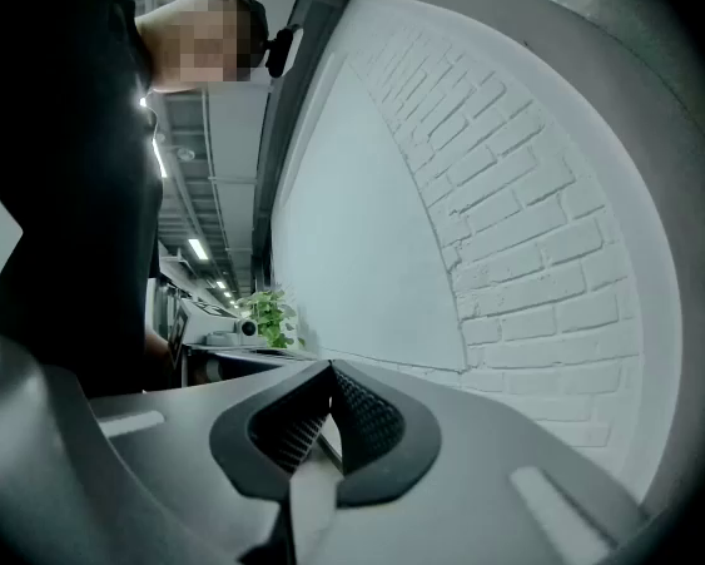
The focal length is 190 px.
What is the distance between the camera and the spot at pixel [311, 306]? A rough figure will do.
56 in

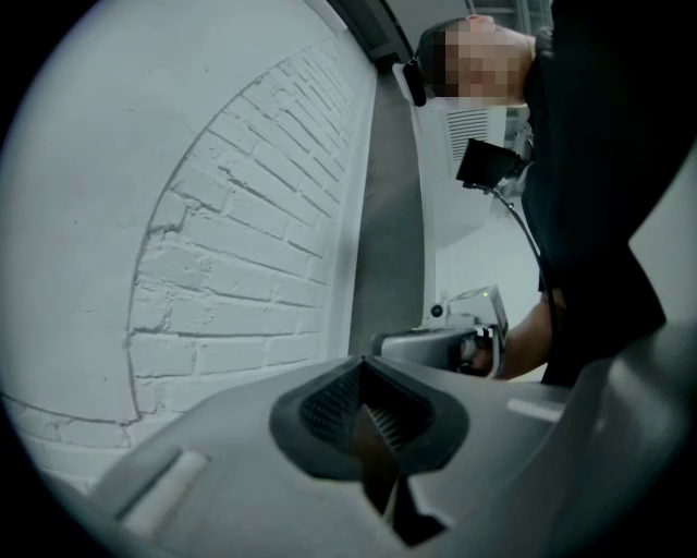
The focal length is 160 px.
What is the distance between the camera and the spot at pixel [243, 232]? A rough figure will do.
9 in

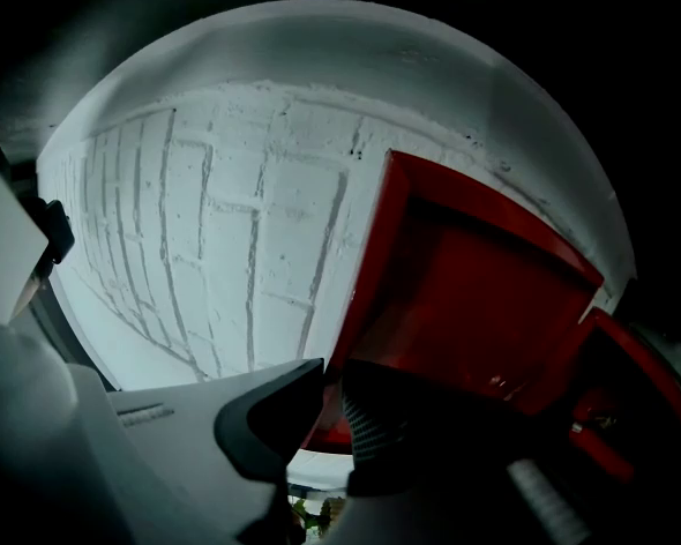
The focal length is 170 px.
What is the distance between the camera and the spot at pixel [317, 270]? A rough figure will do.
6 in

